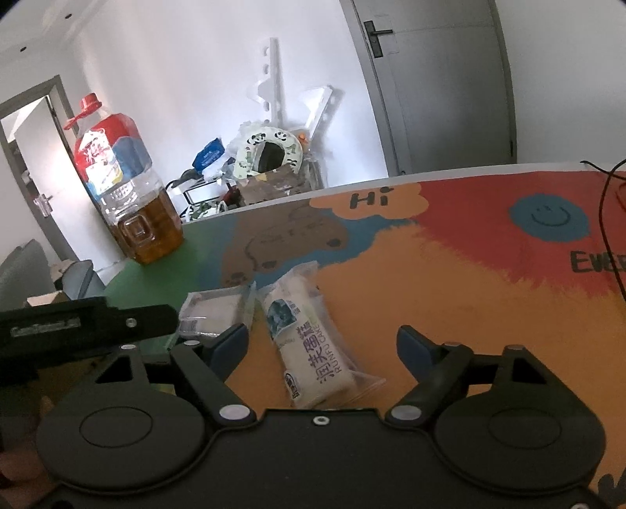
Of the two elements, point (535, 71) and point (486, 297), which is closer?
point (486, 297)

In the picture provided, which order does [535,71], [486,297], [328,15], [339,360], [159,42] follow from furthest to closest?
[159,42] > [328,15] > [535,71] > [486,297] > [339,360]

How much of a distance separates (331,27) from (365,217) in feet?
5.078

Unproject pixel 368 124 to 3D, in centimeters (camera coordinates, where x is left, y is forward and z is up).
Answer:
(-27.9, 159.5, 79.9)

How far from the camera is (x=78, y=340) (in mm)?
86

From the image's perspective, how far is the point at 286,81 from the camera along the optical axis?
1507 mm

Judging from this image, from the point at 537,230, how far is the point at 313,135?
5.450 feet

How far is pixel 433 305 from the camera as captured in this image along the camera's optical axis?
203 mm

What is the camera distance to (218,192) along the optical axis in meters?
2.081

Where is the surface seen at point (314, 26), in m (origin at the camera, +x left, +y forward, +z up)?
(0.039, 1.260, 1.304)

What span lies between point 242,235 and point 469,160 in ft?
5.499

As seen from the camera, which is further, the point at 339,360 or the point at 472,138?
the point at 472,138

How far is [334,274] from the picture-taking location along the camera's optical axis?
0.265 m

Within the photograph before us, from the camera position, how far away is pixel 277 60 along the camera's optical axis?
1419 mm

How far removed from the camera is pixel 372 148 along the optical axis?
1691 mm

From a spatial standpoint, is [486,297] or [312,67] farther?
[312,67]

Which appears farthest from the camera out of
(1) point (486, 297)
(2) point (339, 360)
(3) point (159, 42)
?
(3) point (159, 42)

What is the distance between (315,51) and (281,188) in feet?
2.763

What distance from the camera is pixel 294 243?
12.92 inches

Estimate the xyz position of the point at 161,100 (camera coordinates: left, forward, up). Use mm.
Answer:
(1178, 1690, 1169)

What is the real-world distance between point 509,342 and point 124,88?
104.91 inches

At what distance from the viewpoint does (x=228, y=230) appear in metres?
0.417

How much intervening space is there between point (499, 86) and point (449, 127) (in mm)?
426
